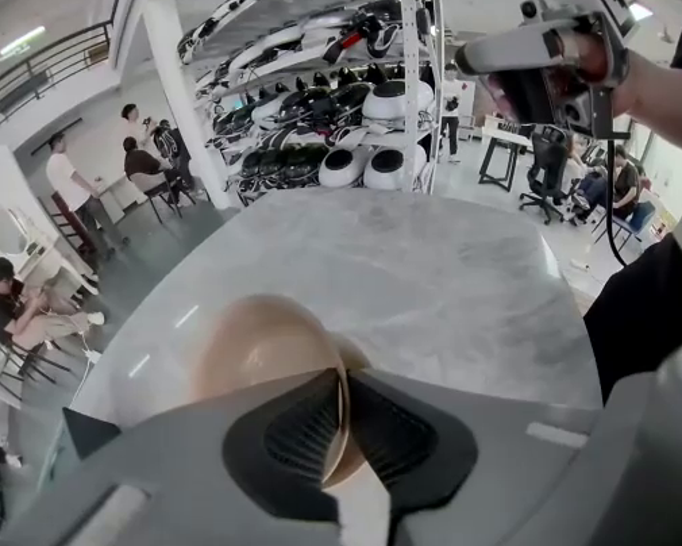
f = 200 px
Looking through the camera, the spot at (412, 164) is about 84.2 centimeters away.
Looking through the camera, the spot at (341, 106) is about 90.2 centimeters away.
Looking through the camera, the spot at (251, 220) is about 42.5 centimeters away.
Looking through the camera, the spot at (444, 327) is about 20.9 centimeters away.
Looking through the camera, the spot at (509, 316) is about 20.2 centimeters away.
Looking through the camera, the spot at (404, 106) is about 72.4 centimeters away.
